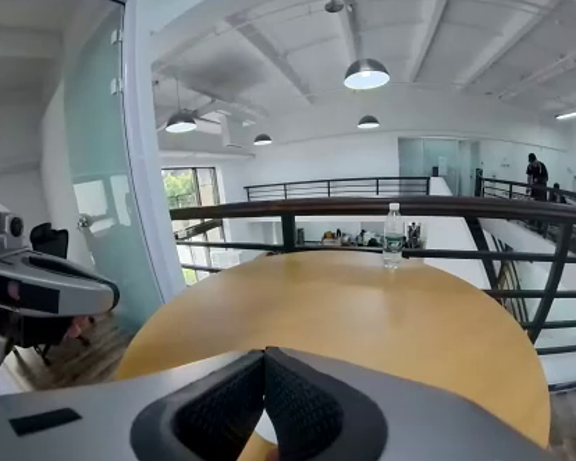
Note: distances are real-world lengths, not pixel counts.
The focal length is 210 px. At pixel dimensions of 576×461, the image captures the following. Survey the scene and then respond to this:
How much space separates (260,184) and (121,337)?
621.0 centimetres

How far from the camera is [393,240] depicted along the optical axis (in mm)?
716

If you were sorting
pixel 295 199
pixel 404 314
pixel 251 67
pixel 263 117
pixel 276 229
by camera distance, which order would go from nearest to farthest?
pixel 404 314
pixel 295 199
pixel 251 67
pixel 263 117
pixel 276 229

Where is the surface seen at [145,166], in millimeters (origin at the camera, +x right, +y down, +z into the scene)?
(-805, -379, 1024)

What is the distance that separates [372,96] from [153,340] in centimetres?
700.0

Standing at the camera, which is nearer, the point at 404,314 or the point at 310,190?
the point at 404,314

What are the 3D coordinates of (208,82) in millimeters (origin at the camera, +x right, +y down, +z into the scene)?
(-1676, -3275, 3918)

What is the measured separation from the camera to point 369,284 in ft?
2.149

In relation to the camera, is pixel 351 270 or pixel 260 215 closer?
pixel 351 270

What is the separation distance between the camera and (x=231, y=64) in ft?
11.413

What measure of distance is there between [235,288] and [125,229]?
955mm

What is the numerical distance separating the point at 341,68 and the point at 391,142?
2.510m

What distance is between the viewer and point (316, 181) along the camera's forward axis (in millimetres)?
6509

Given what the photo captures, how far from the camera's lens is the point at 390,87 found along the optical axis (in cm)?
511.4

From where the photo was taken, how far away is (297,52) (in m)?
3.491

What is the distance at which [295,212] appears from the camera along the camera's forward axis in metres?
1.007

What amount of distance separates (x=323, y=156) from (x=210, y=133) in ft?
11.037

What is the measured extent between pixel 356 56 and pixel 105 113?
15.895 ft

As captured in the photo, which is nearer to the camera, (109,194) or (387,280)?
(387,280)

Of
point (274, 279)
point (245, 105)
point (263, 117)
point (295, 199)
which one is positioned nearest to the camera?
point (274, 279)

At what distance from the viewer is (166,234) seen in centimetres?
118.0

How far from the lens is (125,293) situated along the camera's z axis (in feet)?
4.388

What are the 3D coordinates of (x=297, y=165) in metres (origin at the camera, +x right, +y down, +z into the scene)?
(0.304, -2.087, 6.602)
